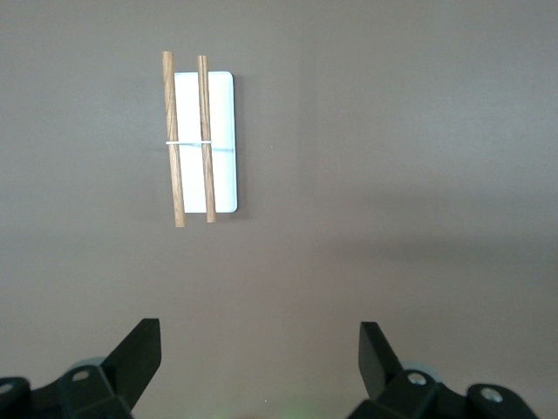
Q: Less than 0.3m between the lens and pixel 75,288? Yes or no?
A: no
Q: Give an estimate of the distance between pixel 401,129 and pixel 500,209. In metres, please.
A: Looks like 0.230m.
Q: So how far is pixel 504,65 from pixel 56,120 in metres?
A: Around 0.778m.
